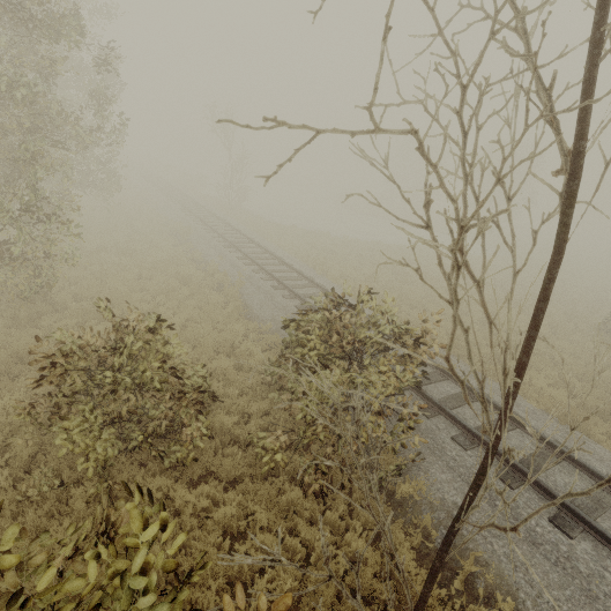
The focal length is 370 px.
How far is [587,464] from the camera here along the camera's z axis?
7840 millimetres

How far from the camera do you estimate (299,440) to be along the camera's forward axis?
7721 millimetres

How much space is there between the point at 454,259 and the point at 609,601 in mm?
6507

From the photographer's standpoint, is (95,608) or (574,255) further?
(574,255)

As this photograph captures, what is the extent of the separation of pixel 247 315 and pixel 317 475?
725cm

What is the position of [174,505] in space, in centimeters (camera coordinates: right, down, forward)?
(-212, 322, 628)

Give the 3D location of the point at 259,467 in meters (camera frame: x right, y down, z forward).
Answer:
(-0.88, 3.04, 7.27)

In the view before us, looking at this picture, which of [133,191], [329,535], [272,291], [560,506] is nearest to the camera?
[329,535]

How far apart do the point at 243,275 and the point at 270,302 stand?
286 cm

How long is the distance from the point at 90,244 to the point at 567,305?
24914 millimetres

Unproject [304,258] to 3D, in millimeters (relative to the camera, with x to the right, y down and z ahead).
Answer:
(-61, -2783, 20934)

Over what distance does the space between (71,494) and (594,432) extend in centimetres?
1204

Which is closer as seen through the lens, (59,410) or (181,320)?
(59,410)

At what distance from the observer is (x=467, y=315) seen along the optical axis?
1763cm

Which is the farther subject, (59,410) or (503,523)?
(503,523)

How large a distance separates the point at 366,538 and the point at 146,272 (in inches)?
505

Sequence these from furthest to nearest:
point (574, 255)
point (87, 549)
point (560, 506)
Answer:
point (574, 255) > point (560, 506) > point (87, 549)

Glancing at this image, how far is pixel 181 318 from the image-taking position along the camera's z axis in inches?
460

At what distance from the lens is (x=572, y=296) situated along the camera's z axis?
77.6 ft

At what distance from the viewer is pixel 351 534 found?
6.24m

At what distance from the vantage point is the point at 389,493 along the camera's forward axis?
7.24 meters
